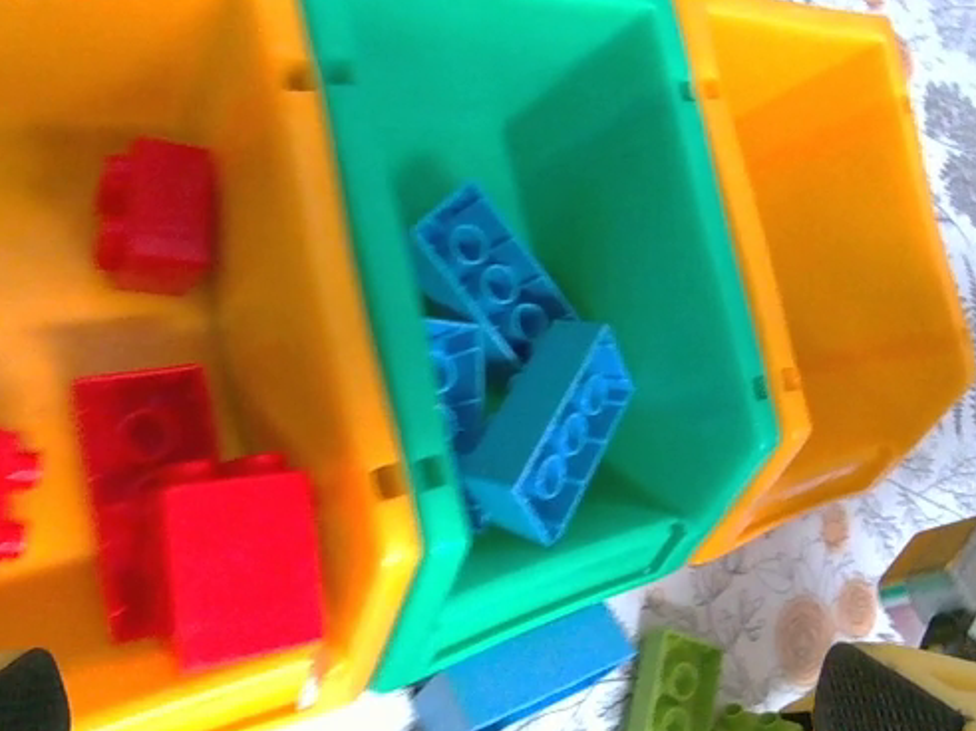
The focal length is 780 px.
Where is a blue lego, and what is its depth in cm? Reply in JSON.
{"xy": [533, 459], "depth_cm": 22.0}
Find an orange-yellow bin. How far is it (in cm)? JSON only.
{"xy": [800, 82], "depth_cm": 30.7}
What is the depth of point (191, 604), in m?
0.160
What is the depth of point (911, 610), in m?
0.199
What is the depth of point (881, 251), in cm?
30.2
